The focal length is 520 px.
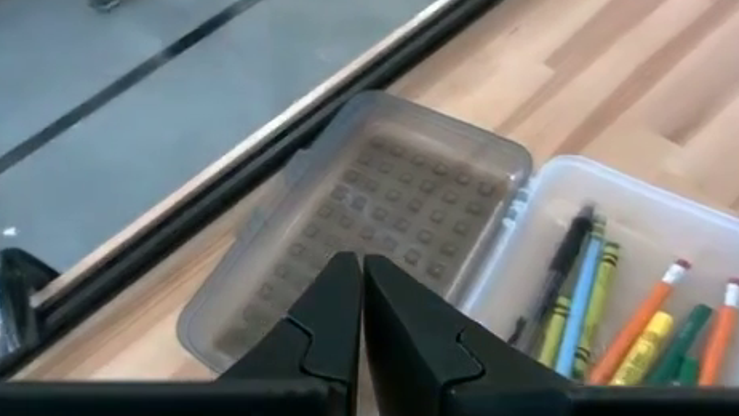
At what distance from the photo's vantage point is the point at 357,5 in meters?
1.773

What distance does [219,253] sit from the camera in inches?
13.81

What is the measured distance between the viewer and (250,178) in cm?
36.9

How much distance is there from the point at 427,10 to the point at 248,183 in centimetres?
22.0

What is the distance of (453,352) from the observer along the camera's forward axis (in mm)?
68

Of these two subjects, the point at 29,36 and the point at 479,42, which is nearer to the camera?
the point at 479,42

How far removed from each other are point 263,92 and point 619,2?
129.8 cm

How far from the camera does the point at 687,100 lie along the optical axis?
384 millimetres

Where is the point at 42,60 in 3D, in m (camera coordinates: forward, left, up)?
(1.832, 1.244, 0.562)

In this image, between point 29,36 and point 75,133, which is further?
point 29,36

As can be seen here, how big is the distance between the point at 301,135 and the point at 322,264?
10.4cm

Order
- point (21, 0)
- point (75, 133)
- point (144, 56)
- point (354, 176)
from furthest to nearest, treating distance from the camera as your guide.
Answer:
point (21, 0)
point (144, 56)
point (75, 133)
point (354, 176)

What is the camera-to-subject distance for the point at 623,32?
1.389ft

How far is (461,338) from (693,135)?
36.6cm

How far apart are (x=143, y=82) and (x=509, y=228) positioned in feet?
5.538

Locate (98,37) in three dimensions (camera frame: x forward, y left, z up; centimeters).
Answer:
(186.2, 103.6, 65.1)

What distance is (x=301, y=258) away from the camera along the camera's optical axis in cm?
34.1

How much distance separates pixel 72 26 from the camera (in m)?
1.919

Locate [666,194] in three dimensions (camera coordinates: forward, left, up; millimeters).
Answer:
(309, -167, 8)

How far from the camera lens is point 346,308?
0.079 meters

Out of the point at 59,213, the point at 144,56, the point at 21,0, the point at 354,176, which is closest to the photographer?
the point at 354,176

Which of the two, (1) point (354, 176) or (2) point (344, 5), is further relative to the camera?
(2) point (344, 5)

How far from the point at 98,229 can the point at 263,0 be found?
1.013 metres
